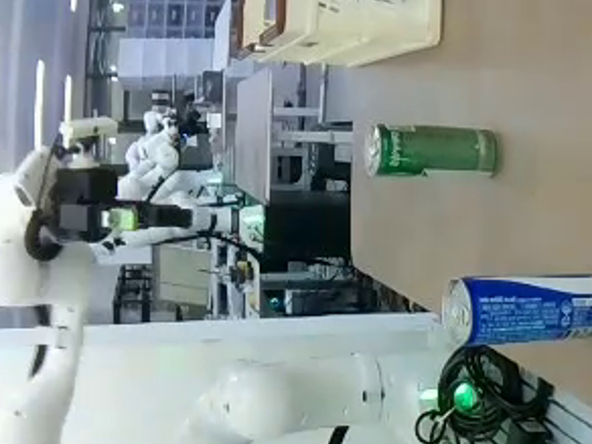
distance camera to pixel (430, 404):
1.062 m
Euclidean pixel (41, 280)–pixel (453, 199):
0.535 m
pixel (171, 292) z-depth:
3.694 m
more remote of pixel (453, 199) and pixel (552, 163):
pixel (453, 199)
